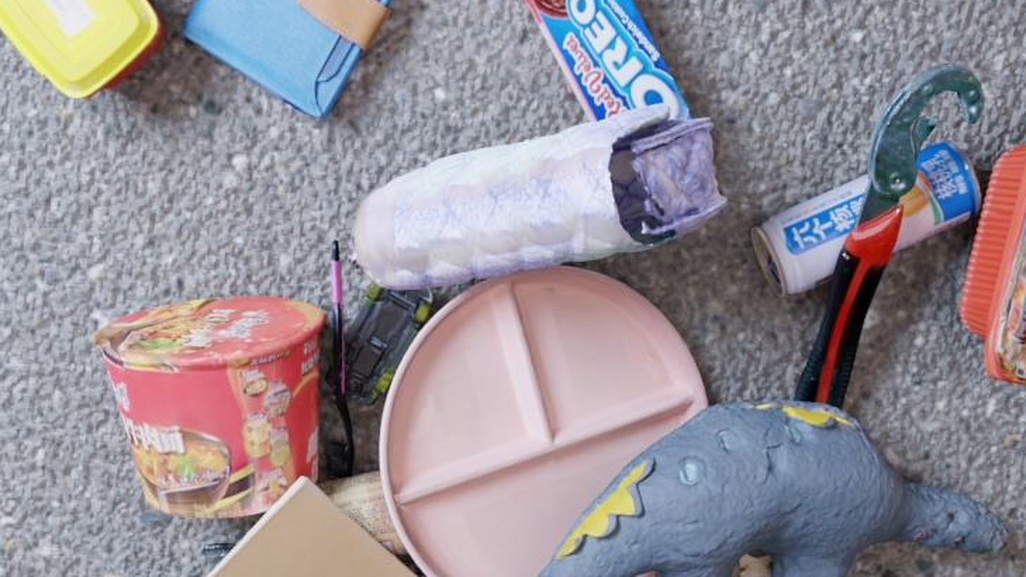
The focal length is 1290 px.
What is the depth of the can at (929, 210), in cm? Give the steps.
Opposite edges: (760, 265), (973, 171)
Real size ≈ 14.9 cm
Size in pixels = √((973 − 760)² + (265 − 171)²) = 233 px
Depth = focal length × real size / size in pixels = 1290 × 14.9 / 233 = 82.5 cm
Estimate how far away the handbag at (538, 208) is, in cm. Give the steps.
Opposite edges: (351, 239), (716, 167)
Real size ≈ 21.4 cm
Size in pixels = √((716 − 351)² + (239 − 167)²) = 372 px
Depth = focal length × real size / size in pixels = 1290 × 21.4 / 372 = 74.2 cm
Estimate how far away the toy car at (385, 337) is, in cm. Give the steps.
Opposite edges: (410, 290), (352, 400)
Real size ≈ 8.1 cm
Size in pixels = √((410 − 352)² + (400 − 290)²) = 124 px
Depth = focal length × real size / size in pixels = 1290 × 8.1 / 124 = 84.3 cm
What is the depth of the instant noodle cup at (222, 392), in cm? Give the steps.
Opposite edges: (94, 341), (320, 341)
Real size ≈ 14.0 cm
Size in pixels = 320 − 94 = 226 px
Depth = focal length × real size / size in pixels = 1290 × 14.0 / 226 = 79.9 cm
